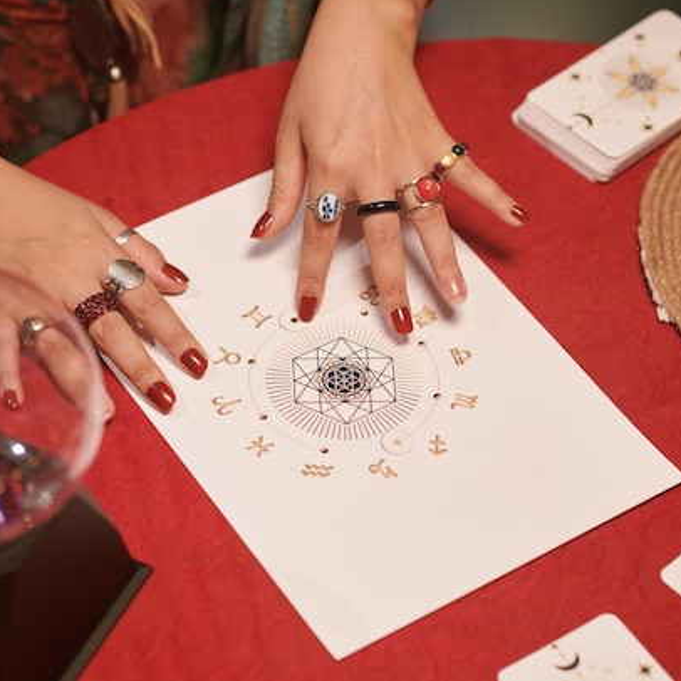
Find the distance between the tarot card at (631, 94) and the white paper sheet at (383, 425). Round it. Say it as you would aloud.
Answer:
Twenty-eight centimetres.
How far is the tarot card at (631, 94) from where the picture was taken? Round it. Say it as you would aloud.
Answer:
One hundred nine centimetres.
Let's figure out how wide the white paper sheet at (383, 425) is. Round it. Say it as you would aloud.
Answer:
Twenty-two centimetres.
